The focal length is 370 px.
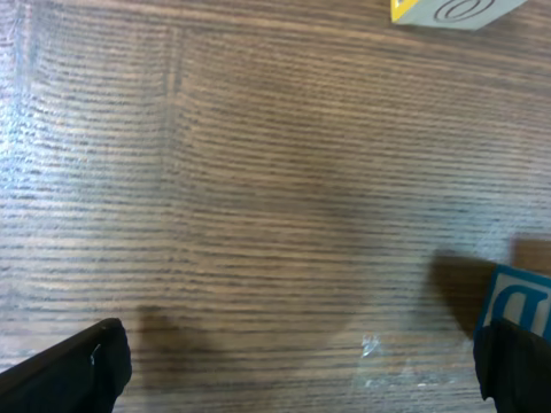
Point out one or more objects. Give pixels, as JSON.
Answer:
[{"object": "yellow cube", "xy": [447, 9]}]

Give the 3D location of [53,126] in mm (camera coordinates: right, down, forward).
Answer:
(-58, -21, 103)

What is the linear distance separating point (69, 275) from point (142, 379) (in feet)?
0.118

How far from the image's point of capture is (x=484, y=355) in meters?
0.093

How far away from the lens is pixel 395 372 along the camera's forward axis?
4.78 inches

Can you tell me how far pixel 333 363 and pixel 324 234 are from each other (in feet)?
0.138

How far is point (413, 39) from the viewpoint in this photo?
115 millimetres

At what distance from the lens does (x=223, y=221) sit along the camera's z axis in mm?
111

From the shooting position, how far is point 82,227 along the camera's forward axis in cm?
10.6

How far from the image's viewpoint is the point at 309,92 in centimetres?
11.2

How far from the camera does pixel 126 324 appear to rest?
109mm

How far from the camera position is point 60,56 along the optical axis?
103 mm

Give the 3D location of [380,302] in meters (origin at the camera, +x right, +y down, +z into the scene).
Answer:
(0.034, 0.031, 0.119)

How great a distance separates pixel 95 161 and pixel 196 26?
0.153 feet

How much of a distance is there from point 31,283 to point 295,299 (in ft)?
0.238
